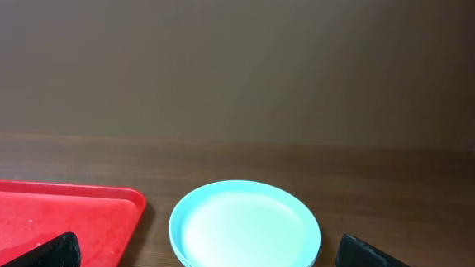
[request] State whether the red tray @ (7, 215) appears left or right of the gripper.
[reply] Left, that's it.
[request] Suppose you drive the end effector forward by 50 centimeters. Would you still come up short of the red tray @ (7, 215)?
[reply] no
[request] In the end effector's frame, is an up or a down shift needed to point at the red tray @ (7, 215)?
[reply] The gripper should go down.
